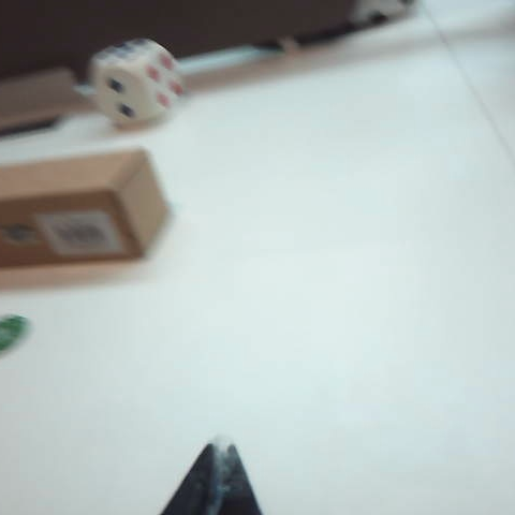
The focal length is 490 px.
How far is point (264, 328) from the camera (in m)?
0.294
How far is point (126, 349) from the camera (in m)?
0.307
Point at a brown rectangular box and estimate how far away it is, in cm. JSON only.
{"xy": [91, 208], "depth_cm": 35.5}
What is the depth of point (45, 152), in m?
0.606
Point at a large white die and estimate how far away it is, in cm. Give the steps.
Position in the image: (134, 74)
Edge pixels: (95, 93), (177, 68)
Span in the image = √((177 − 95)² + (93 − 68)²) = 86 px
True span ≈ 10.6 cm
Depth = focal length × true span / span in the image = 490 × 10.6 / 86 = 60.4 cm
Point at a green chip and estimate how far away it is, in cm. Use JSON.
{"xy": [0, 333], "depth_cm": 34.5}
